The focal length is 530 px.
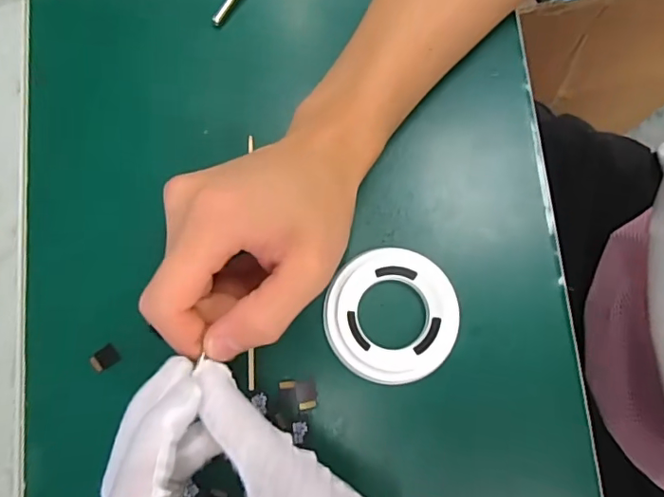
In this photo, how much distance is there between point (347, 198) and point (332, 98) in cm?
5.5

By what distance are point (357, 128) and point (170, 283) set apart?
0.12 meters

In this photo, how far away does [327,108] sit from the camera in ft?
0.88

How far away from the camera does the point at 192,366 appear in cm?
22.0

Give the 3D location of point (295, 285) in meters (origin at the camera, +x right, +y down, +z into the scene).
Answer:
(-0.015, 0.016, 0.223)

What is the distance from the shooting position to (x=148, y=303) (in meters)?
0.21

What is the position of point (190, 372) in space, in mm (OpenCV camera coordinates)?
(-57, 50, 213)

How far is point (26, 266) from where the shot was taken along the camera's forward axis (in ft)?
0.95

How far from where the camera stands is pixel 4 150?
1.002ft

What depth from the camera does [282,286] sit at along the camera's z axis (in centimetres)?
22.2

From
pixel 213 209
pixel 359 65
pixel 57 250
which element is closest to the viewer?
pixel 213 209

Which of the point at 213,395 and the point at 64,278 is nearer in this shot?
the point at 213,395

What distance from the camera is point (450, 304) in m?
0.29

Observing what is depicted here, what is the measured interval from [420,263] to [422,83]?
0.10m

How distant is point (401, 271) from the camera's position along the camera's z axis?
0.949ft

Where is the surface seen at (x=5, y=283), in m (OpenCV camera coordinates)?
(-0.177, 0.019, 0.287)

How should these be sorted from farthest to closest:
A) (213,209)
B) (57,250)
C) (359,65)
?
1. (57,250)
2. (359,65)
3. (213,209)

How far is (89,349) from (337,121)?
17.9 centimetres

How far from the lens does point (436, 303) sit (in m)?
0.29

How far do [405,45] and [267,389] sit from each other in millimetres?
194
